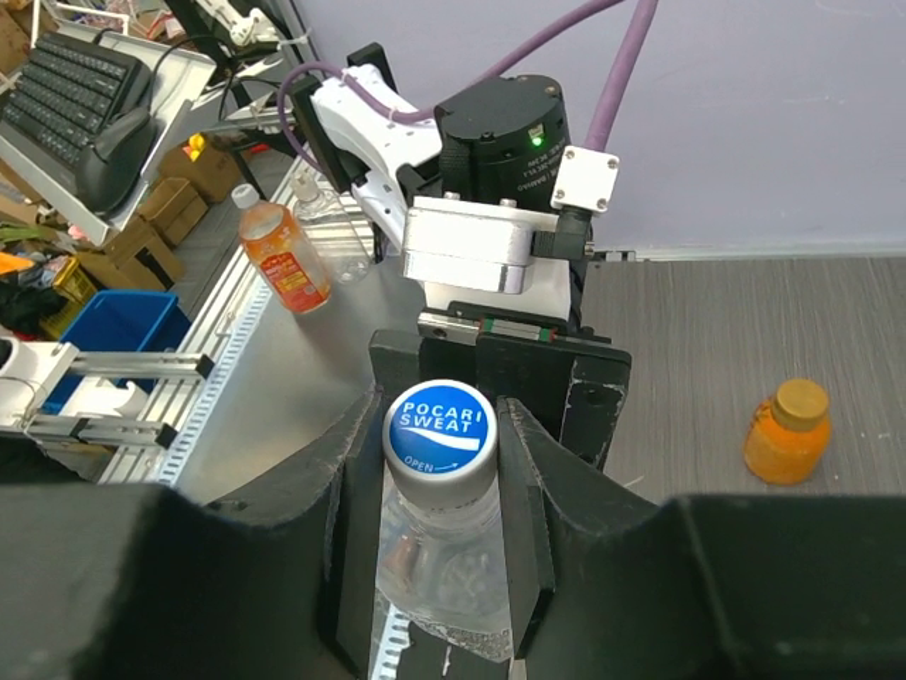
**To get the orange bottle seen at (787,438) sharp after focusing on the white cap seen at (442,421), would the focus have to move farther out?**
Yes

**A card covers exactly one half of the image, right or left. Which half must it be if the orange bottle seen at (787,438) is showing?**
Left

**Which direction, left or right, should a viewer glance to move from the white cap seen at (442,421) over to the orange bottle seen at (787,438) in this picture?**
Right

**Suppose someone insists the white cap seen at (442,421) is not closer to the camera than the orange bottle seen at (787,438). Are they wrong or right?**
Wrong

